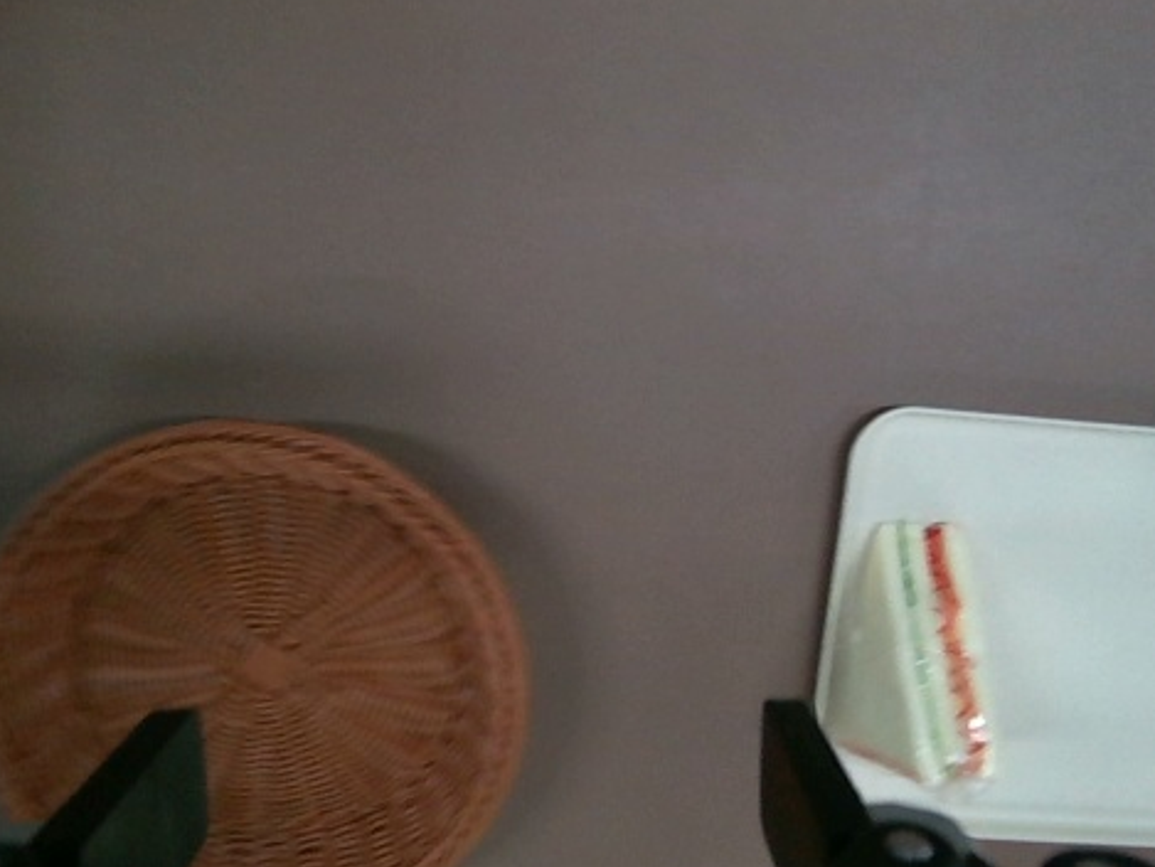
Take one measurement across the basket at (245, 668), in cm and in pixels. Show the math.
Actual span ~ 29.1 cm
Edge pixels: (28, 514), (477, 839)
Span in the image = sqrt((477 - 28)**2 + (839 - 514)**2) = 554 px
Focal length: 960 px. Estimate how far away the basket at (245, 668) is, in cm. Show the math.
Distance from the camera = focal length * actual span / span in the image = 960 * 29.1 / 554 = 50.4 cm
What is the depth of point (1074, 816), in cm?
59.6
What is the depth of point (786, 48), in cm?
51.3
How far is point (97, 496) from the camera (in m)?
0.495
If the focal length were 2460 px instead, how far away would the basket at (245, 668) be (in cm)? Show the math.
Distance from the camera = focal length * actual span / span in the image = 2460 * 29.1 / 554 = 129.2 cm
